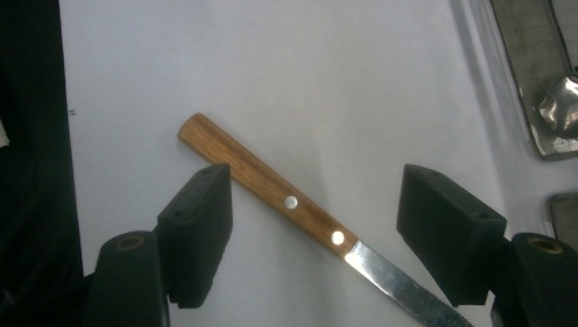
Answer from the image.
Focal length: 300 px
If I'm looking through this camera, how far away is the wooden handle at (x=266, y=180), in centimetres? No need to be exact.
Roughly 14cm
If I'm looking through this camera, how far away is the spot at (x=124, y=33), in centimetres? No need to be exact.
Roughly 15cm
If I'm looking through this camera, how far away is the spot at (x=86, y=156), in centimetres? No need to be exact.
Roughly 14cm
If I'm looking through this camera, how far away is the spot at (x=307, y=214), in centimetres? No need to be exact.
Roughly 14cm
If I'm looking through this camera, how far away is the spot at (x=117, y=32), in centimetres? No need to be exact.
Roughly 15cm
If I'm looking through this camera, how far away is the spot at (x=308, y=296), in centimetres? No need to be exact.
Roughly 14cm
